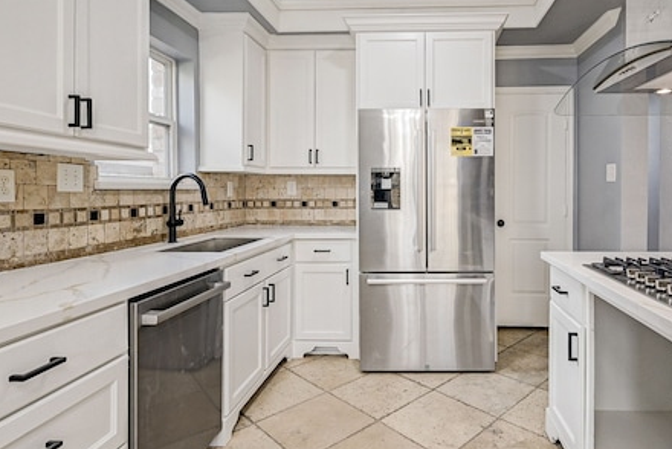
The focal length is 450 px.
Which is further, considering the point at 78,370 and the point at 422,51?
the point at 422,51

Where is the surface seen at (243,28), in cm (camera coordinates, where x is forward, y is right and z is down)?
(314, -63, -137)

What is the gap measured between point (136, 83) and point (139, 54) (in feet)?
0.43

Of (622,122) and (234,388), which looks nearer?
(234,388)

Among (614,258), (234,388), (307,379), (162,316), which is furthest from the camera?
(307,379)

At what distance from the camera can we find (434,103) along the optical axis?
299cm

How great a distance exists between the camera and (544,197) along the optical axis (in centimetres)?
383

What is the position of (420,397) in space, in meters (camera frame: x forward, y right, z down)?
(2.66, 0.51, 1.03)

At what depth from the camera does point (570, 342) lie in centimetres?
184

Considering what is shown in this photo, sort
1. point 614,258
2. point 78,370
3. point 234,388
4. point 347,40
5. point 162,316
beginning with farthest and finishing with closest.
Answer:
1. point 347,40
2. point 234,388
3. point 614,258
4. point 162,316
5. point 78,370

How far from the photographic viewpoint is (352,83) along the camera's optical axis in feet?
11.6

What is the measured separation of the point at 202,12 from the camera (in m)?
3.12

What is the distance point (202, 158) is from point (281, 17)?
4.06 feet

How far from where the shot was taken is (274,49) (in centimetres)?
358

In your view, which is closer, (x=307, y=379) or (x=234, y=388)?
(x=234, y=388)

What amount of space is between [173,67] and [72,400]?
2.48 metres

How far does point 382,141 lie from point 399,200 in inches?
16.3

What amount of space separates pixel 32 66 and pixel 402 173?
6.81 feet

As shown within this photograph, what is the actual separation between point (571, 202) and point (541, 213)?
269mm

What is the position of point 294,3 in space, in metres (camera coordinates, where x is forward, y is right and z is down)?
(3.34, -0.30, -1.64)

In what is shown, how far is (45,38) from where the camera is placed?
1487 millimetres

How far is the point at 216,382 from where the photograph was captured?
2079mm

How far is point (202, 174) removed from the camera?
3.27 meters
